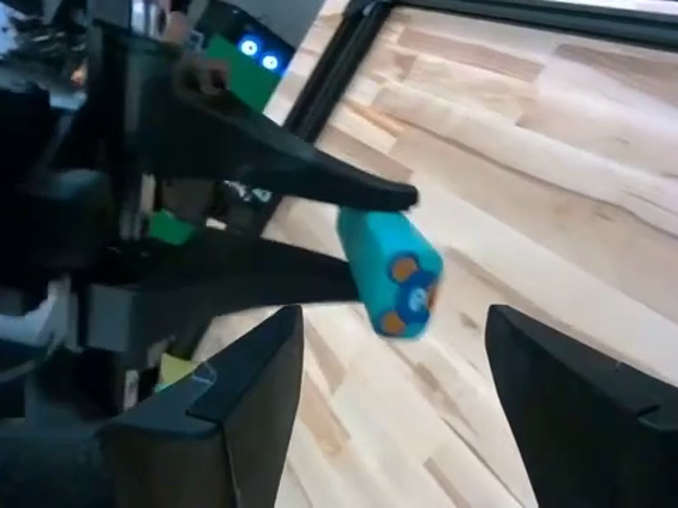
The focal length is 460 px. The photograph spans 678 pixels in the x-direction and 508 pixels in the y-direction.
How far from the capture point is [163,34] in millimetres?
124

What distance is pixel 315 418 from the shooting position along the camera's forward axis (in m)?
0.519

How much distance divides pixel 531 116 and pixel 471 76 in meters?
0.101

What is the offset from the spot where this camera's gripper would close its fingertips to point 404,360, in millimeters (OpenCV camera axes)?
(50, 88, 346)

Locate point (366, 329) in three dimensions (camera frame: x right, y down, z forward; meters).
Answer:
(0.031, 0.082, 0.503)

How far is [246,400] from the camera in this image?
0.214 ft

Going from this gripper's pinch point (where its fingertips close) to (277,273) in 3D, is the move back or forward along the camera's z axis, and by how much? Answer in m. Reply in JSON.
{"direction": "forward", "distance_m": 0.037}

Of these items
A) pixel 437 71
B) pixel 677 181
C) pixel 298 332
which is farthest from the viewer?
pixel 437 71

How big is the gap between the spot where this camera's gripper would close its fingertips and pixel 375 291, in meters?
0.014

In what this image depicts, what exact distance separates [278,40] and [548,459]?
88.67 inches

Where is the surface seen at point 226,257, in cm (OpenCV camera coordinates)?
(-3.6, 0.1, 15.1)

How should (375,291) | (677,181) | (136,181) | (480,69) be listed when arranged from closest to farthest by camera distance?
(375,291)
(136,181)
(677,181)
(480,69)

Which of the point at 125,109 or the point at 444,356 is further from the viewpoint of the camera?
the point at 444,356

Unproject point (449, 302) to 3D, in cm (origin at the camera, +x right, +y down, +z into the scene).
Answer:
(10.7, 4.7, 43.6)

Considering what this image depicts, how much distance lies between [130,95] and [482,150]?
1.302 ft

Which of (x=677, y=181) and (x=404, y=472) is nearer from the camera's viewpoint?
(x=677, y=181)

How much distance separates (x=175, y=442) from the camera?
0.045m

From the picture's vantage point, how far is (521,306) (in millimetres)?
385

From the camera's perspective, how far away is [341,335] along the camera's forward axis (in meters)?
0.527

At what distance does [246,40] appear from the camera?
192.9 cm

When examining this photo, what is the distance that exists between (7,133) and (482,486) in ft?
1.271

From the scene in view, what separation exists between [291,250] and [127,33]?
7.8 centimetres

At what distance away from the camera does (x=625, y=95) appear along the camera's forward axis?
368 millimetres

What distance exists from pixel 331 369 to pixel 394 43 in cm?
42.7

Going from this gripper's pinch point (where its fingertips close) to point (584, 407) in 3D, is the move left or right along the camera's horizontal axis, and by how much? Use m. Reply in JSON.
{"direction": "right", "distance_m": 0.022}

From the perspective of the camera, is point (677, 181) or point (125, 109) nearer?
point (125, 109)

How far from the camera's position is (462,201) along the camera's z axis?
18.04 inches
